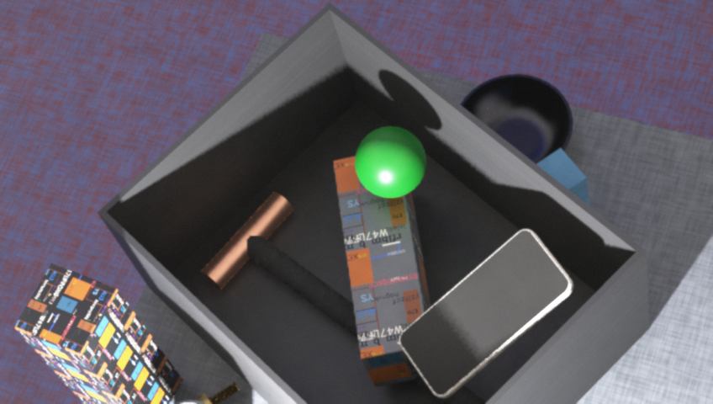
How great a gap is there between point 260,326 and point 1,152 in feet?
3.675

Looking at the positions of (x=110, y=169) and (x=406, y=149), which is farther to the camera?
(x=110, y=169)

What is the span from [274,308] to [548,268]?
0.319 m

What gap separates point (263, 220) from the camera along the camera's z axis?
162.0 centimetres

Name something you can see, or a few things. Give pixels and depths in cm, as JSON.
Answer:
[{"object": "hammer", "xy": [293, 274], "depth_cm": 158.7}, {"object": "phone", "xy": [485, 313], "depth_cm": 142.2}]

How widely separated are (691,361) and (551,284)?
192mm

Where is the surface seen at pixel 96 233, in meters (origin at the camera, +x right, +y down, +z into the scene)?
(-0.400, 0.049, 2.490)

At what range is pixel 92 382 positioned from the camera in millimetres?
1454

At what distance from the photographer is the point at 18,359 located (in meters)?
2.412

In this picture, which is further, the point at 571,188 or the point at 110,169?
the point at 110,169

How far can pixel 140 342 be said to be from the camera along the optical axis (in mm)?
1474

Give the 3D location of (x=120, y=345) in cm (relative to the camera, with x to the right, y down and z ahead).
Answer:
(-21.0, 12.7, 143.9)

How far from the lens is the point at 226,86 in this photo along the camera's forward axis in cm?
257.4

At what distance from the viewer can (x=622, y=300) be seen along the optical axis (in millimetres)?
1416

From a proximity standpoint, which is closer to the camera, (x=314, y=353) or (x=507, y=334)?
(x=507, y=334)

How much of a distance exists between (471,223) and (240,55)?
1064 millimetres

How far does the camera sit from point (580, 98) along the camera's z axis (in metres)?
2.452

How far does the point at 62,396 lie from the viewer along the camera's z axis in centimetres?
237.1
